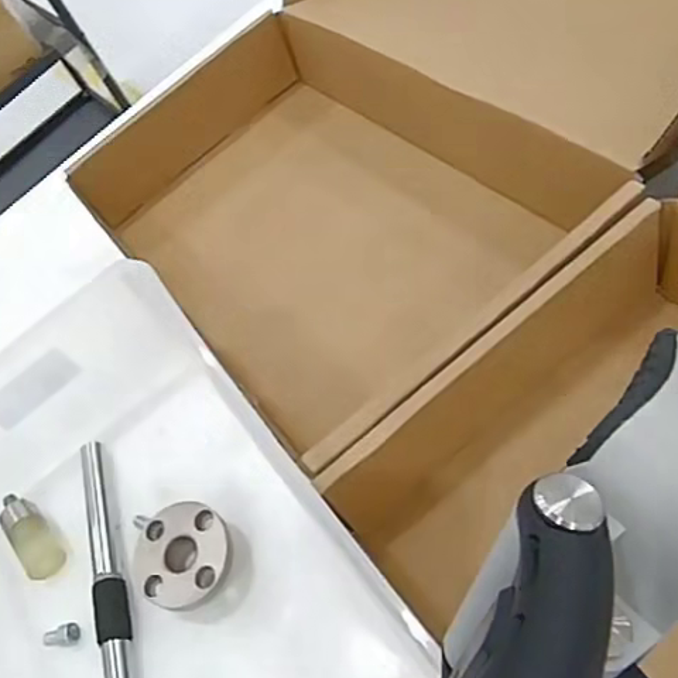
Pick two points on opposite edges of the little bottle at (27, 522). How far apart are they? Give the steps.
True span ≈ 5.7 cm
Edges: (13, 494), (54, 576)
Span in the image = √((54 − 13)² + (576 − 494)²) = 92 px
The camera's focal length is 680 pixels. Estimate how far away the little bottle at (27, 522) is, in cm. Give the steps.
Distance from the camera = focal length × true span / span in the image = 680 × 5.7 / 92 = 42.1 cm
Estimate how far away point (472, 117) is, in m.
0.410
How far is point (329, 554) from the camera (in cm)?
35.6
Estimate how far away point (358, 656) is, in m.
0.325
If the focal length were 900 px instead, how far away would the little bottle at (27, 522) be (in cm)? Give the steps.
Distance from the camera = focal length × true span / span in the image = 900 × 5.7 / 92 = 55.8 cm
